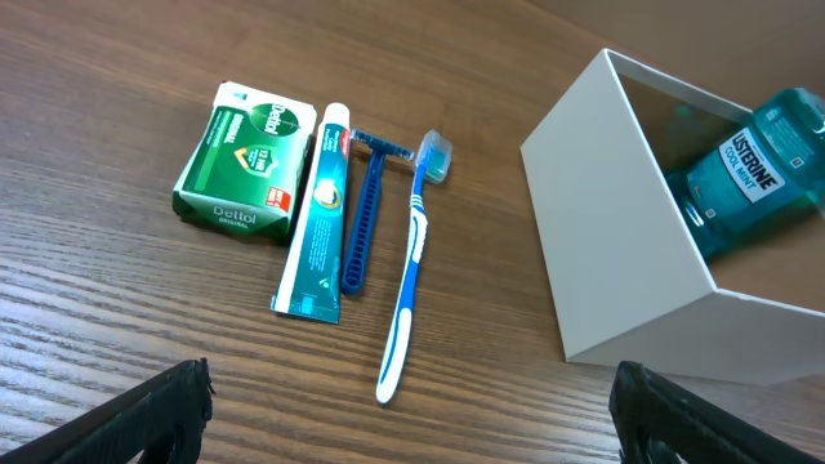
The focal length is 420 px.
Q1. The Dettol soap box at pixel (236,187) stays where it is. Does the translucent teal bottle need to be moved left or right to reach it?
A1. Left.

Q2. Judging by depth from the camera, is the Dettol soap box at pixel (236,187) farther or closer than the translucent teal bottle?
A2. Closer.

